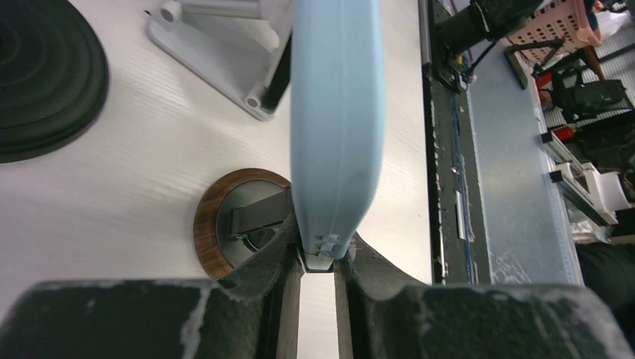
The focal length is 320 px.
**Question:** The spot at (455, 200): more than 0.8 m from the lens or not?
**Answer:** No.

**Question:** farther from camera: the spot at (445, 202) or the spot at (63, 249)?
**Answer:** The spot at (445, 202).

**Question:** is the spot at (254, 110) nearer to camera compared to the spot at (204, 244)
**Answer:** No.

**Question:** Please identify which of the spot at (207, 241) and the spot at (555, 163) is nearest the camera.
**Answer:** The spot at (207, 241).

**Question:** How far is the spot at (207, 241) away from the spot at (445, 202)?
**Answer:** About 0.323 m.

